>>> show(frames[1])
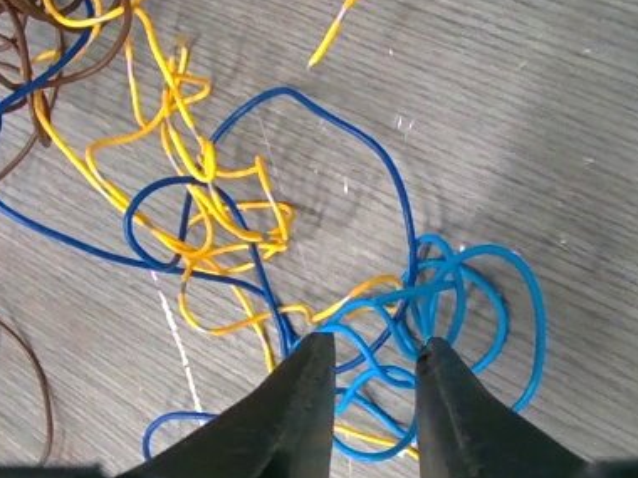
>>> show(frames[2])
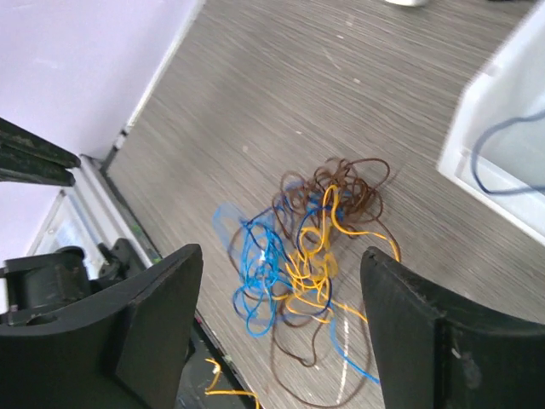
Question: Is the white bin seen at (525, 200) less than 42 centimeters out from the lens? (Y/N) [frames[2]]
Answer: Y.

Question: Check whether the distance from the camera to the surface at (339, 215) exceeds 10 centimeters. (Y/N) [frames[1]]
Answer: Y.

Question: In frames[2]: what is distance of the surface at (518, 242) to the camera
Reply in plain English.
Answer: It's 24 centimeters away.

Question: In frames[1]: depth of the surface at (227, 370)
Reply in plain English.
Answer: Approximately 22 centimeters.

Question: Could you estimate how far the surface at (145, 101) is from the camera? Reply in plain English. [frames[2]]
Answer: Roughly 55 centimeters from the viewpoint.

